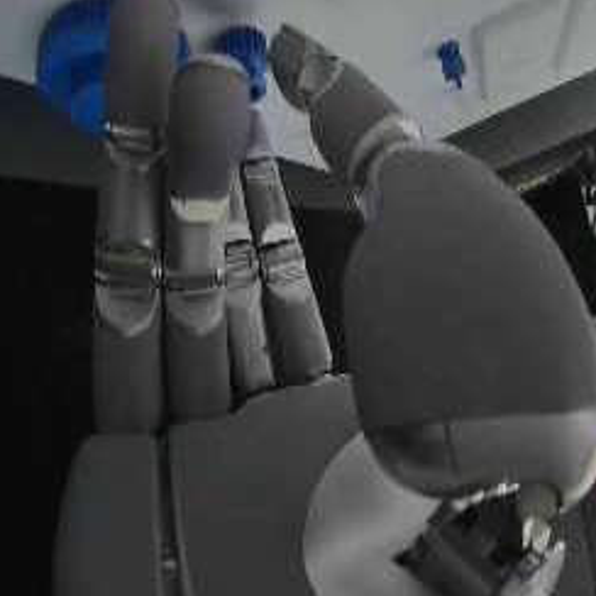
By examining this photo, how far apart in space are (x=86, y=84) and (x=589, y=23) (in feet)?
0.883

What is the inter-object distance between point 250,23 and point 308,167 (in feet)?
0.635

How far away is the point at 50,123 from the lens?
139 millimetres

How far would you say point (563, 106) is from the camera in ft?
0.950

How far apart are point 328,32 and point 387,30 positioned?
29 mm

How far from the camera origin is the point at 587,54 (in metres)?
0.162

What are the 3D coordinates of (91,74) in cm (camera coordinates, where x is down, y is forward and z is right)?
(-5.4, 8.6, -7.1)

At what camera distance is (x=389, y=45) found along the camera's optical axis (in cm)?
13.4

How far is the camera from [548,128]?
37.4 centimetres

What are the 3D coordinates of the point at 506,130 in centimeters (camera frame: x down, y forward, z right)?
(-15.7, 33.4, 26.3)

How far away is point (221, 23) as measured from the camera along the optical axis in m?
0.102

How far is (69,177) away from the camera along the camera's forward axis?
0.197m

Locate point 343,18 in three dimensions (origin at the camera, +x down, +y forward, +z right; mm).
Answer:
(-90, 111, 17)

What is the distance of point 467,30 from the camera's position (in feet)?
0.420

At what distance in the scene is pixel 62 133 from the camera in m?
0.150
